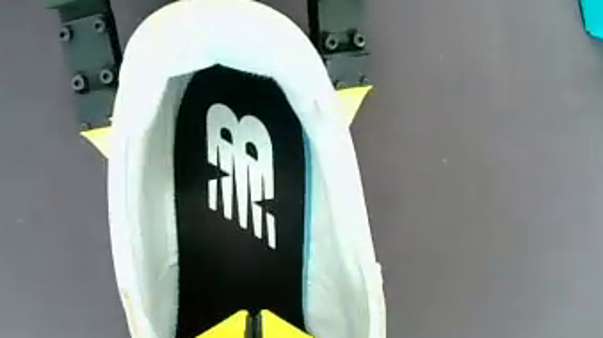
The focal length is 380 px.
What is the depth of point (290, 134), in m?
0.15
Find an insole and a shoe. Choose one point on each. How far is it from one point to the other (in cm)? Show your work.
Insole: at (239, 137), depth ≈ 15.2 cm
Shoe: at (235, 191), depth ≈ 15.6 cm
Gap across the image ≈ 2.2 cm
Depth gap = 15.6 − 15.2 = 0.4 cm
Distance = √(gap across the image² + depth gap²) = √(2.2² + 0.4²) = 2.2 cm
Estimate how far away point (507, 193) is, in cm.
19.8
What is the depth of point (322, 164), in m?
0.11
